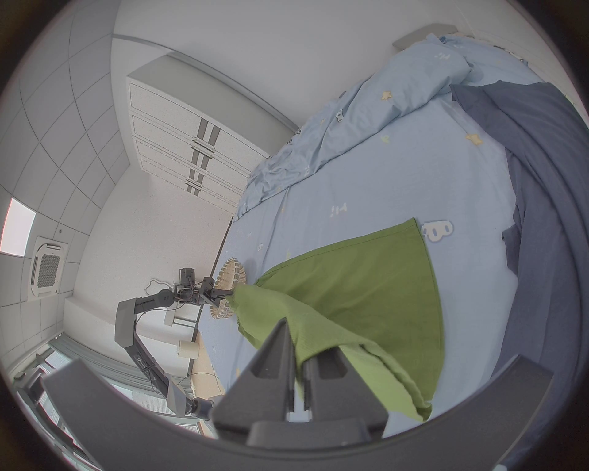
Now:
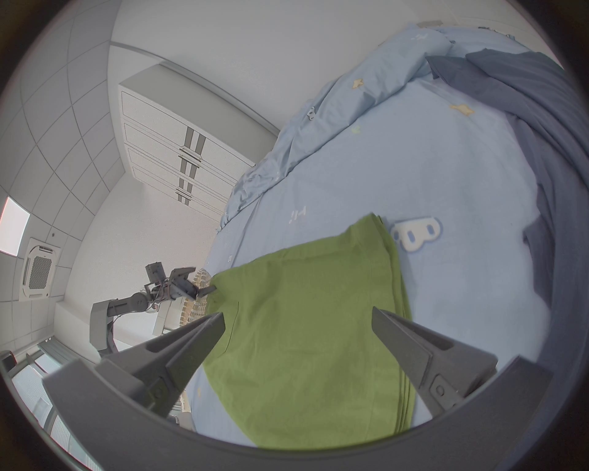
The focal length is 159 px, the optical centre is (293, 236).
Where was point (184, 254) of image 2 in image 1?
[193, 244]
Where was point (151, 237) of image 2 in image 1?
[160, 228]
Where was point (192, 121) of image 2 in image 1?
[206, 112]
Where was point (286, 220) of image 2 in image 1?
[327, 214]
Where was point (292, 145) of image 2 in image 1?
[322, 144]
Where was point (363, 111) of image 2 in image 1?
[390, 121]
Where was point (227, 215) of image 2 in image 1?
[246, 205]
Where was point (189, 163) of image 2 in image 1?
[201, 154]
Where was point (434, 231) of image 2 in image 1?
[449, 229]
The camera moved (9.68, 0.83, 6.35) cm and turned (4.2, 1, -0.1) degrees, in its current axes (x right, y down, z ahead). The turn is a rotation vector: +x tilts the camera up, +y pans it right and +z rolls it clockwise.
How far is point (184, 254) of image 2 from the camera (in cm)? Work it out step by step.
Match in image 1: (193, 244)
Lens distortion: too large to triangulate
Depth ~ 296.1 cm
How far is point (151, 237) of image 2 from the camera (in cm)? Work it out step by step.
Match in image 1: (160, 228)
Lens distortion: too large to triangulate
Depth ~ 257.7 cm
